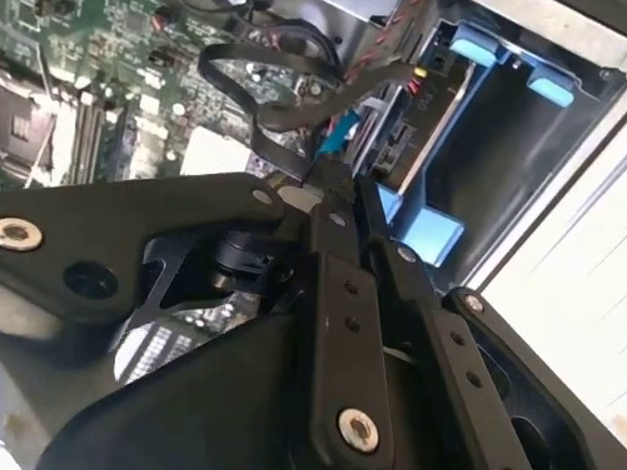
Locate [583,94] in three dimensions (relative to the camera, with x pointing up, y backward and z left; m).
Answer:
(0.052, -0.179, -0.101)

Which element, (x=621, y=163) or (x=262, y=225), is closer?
(x=262, y=225)

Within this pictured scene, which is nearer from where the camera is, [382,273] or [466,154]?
[382,273]

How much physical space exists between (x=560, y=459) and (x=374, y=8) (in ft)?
0.66

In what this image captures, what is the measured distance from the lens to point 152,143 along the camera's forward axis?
0.38 metres

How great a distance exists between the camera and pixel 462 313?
11.1 centimetres

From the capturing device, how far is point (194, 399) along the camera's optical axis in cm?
6.7

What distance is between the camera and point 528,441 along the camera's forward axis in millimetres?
94

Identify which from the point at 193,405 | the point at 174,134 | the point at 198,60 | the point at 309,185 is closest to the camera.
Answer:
the point at 193,405

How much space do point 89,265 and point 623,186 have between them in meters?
0.39

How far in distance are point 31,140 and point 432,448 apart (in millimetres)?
414

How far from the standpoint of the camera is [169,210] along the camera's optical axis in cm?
9.2

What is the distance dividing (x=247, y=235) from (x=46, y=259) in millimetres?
42

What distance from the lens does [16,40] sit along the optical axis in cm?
34.9

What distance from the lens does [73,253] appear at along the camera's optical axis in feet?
0.24

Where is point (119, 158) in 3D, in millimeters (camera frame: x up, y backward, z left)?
(61, -388, 152)

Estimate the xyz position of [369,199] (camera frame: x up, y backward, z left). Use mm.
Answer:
(11, -145, -17)

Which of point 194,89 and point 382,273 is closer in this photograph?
point 382,273

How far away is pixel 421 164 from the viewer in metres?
0.21

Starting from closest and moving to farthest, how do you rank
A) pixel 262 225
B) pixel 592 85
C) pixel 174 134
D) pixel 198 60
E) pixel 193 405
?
pixel 193 405, pixel 262 225, pixel 592 85, pixel 198 60, pixel 174 134

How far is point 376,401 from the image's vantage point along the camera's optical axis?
0.07 metres
